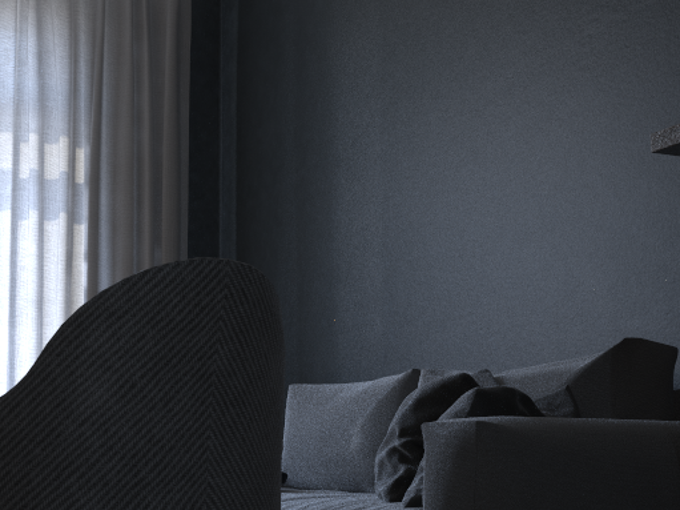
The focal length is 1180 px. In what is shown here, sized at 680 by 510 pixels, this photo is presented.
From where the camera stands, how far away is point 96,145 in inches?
210

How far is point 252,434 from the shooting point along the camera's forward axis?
6.05 feet

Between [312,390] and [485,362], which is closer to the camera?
[485,362]

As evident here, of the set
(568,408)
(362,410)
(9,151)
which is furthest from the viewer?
(9,151)

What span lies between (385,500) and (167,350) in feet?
3.69

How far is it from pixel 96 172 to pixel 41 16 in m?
0.74

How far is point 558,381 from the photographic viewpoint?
285 centimetres

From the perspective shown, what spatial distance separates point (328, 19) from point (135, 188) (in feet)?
3.90

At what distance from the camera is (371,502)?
110 inches

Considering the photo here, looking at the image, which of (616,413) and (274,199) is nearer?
(616,413)

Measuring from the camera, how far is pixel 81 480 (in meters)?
1.68

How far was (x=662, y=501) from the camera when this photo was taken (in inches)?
93.5

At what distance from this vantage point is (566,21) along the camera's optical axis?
11.6 feet

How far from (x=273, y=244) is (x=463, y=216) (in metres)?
1.48

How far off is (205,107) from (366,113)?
4.98 feet

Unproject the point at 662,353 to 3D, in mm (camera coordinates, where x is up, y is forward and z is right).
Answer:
(-231, 2810, 736)

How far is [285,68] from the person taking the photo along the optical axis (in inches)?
207

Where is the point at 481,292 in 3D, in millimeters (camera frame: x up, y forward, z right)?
(-121, 3801, 441)

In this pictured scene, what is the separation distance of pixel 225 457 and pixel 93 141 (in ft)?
12.3

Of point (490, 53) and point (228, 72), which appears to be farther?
point (228, 72)

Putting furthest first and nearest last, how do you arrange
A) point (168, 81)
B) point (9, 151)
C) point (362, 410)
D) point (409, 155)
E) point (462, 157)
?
point (168, 81) → point (9, 151) → point (409, 155) → point (462, 157) → point (362, 410)

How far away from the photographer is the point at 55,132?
5264 mm

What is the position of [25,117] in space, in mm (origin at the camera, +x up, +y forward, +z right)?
(613, 5204, -1393)
